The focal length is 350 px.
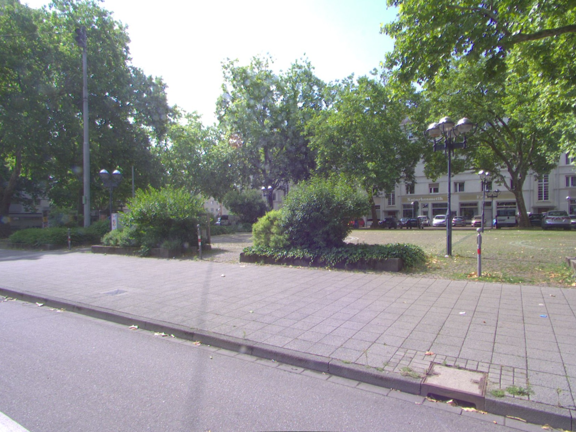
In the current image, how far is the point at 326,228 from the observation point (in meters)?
9.35

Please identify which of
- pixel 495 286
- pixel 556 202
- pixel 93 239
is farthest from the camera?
pixel 556 202

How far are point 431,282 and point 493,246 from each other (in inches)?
310

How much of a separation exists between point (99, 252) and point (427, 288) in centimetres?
1319

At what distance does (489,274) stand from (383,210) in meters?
55.7

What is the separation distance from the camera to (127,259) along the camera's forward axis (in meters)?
12.2

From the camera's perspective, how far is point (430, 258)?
9515 millimetres

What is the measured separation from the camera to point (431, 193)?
5766 cm

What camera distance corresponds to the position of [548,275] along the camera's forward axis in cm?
724

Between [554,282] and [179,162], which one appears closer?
[554,282]

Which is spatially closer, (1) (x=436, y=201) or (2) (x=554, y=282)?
(2) (x=554, y=282)

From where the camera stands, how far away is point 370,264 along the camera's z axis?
8.54 meters

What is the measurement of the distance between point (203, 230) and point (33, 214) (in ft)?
262

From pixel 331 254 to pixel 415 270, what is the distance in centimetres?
209

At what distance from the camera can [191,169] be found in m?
51.5

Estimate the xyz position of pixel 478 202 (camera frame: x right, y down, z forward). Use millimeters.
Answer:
(29228, -2047, 53776)

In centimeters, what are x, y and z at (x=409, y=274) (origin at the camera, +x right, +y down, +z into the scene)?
(277, 128, 794)

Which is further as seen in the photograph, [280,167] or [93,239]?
[280,167]

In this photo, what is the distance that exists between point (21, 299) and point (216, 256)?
5.80 meters

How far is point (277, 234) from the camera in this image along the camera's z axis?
1035cm

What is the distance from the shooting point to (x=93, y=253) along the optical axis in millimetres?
14347

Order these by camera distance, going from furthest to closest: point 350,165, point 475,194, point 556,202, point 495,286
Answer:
1. point 475,194
2. point 556,202
3. point 350,165
4. point 495,286

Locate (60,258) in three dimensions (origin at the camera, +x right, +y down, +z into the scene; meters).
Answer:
(-8.29, 1.49, 13.05)
